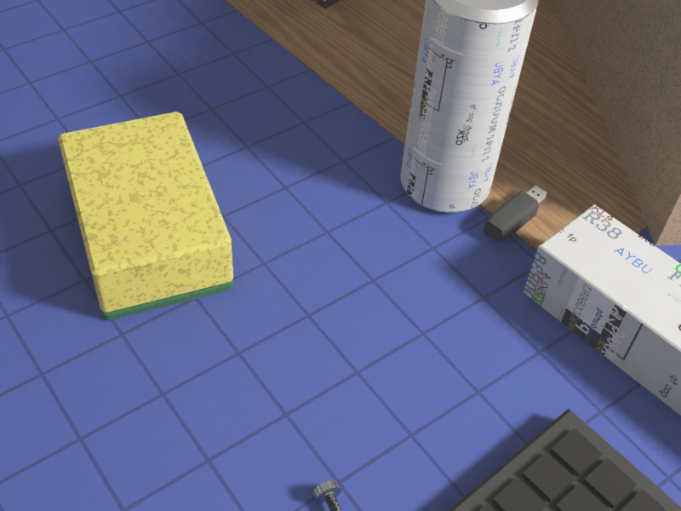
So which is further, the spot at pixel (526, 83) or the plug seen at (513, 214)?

The spot at pixel (526, 83).

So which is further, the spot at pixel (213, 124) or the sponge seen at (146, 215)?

The spot at pixel (213, 124).

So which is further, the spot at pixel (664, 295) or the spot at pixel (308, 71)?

The spot at pixel (308, 71).

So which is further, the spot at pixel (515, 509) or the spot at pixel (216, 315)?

The spot at pixel (216, 315).

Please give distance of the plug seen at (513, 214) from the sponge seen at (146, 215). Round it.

8 inches.

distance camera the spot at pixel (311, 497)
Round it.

15 inches.

